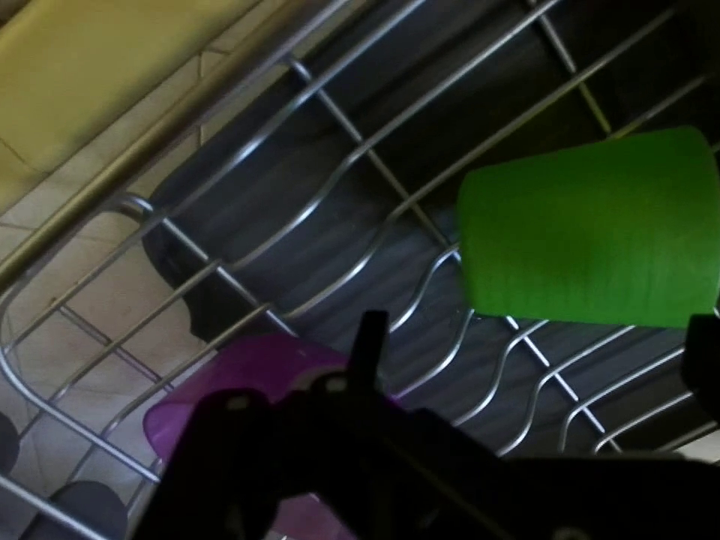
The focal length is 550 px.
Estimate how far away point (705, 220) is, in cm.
17.3
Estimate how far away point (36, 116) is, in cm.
26.7
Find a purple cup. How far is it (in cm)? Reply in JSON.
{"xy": [274, 362], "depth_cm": 22.8}
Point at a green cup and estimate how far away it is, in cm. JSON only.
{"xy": [594, 223], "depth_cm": 18.2}
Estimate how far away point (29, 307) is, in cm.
28.7
